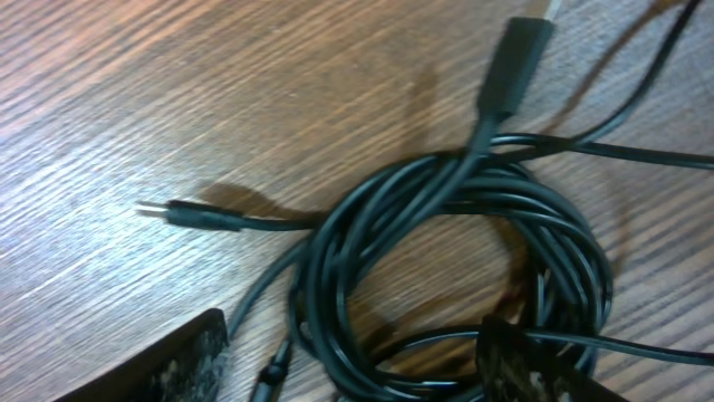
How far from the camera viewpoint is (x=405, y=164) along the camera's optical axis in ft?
0.368

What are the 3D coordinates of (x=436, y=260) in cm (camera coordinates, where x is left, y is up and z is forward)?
(-2.7, -2.0, 12.5)

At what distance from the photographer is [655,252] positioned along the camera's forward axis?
0.126 metres

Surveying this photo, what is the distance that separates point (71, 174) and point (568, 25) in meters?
0.172

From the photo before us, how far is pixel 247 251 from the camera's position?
123 millimetres

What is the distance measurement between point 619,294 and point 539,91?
7.7 cm

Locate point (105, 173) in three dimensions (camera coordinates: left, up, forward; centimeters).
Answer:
(8.4, 0.9, 11.9)

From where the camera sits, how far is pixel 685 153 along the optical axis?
123mm

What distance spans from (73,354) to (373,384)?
4.13 inches

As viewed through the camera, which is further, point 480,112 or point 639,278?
point 639,278

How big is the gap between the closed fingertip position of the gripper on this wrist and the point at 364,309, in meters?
0.031

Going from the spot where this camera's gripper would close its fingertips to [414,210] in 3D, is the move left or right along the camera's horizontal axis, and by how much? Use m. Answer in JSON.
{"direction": "right", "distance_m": 0.018}

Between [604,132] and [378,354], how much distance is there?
4.27 inches

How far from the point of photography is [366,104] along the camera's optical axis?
119 millimetres

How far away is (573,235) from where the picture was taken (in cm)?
11.3

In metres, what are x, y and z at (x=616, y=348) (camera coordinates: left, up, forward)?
(-0.082, -0.047, 0.114)

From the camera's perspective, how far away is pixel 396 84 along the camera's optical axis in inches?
4.67

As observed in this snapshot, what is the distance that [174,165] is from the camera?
0.119 metres

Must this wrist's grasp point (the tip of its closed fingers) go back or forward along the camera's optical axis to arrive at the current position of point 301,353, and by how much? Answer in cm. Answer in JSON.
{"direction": "forward", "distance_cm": 3.2}

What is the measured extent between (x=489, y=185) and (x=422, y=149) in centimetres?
2.5

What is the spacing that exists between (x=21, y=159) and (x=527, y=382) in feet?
0.526

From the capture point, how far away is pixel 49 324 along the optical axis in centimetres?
12.3

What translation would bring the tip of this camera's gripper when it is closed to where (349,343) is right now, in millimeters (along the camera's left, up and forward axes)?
(1, -11, 18)
